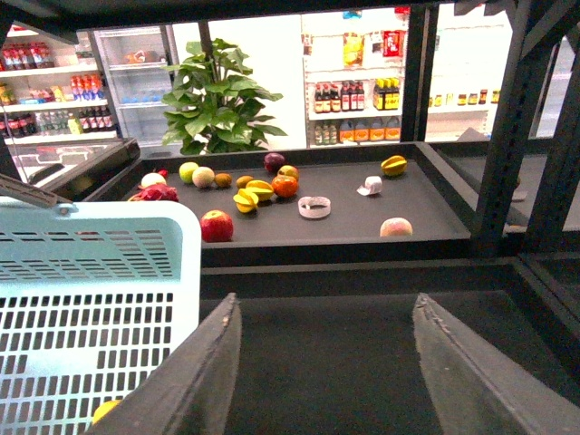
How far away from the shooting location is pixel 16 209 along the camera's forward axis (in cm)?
31.5

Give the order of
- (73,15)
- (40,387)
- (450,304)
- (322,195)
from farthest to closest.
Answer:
(322,195)
(73,15)
(450,304)
(40,387)

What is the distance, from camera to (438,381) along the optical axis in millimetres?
85

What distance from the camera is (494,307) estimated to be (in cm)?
70.6

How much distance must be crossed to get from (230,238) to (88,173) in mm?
587

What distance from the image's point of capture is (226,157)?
60.74 inches

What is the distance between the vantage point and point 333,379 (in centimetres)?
60.3

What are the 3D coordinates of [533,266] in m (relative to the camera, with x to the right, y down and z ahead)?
(0.491, 0.091, 0.723)

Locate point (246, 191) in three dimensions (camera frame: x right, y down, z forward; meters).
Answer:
(-0.143, -0.097, 1.169)

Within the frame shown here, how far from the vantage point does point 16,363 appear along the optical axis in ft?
1.470

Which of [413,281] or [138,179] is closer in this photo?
[413,281]

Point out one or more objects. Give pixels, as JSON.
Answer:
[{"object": "mango", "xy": [103, 412]}]

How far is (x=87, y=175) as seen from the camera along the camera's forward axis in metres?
1.205

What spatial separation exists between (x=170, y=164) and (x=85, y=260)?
1184 mm

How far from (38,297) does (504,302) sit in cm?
80.3

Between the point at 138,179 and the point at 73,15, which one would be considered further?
the point at 138,179

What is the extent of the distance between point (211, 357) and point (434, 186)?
125.7 centimetres

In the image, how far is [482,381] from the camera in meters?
0.068
